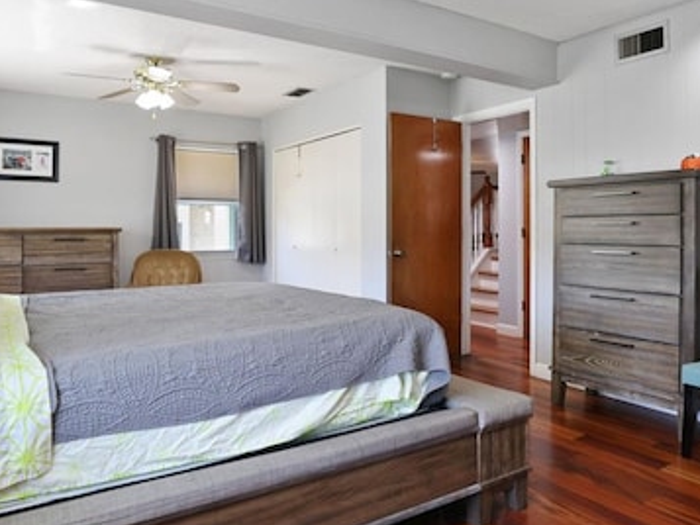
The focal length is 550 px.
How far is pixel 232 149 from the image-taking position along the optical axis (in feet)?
20.2

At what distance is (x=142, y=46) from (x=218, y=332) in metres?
2.78

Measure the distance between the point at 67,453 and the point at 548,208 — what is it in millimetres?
3444

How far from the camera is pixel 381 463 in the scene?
1.91 meters

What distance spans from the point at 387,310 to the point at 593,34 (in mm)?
2697

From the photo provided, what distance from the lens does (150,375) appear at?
5.25 feet

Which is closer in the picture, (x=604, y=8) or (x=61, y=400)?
(x=61, y=400)

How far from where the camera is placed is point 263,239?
247 inches

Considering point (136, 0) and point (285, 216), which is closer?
point (136, 0)

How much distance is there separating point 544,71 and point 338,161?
197 centimetres

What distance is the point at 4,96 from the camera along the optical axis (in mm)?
5071

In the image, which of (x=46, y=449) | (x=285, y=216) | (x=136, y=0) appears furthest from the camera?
(x=285, y=216)

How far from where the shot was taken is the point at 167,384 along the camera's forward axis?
1618mm

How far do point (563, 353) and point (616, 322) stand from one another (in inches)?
17.2

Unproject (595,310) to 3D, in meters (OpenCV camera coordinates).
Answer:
(1.48, 0.28, 3.32)

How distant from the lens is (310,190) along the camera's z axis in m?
5.46

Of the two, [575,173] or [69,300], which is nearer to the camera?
[69,300]

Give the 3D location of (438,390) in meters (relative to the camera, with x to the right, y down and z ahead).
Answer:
(0.35, 0.50, 2.19)

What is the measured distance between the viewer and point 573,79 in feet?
12.4

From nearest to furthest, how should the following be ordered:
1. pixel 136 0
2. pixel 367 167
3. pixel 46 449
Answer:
pixel 46 449 < pixel 136 0 < pixel 367 167

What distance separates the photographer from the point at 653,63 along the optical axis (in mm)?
3332

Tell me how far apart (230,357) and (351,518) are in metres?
0.67

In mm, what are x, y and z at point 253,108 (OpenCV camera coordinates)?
(-1014, -1643, 5827)
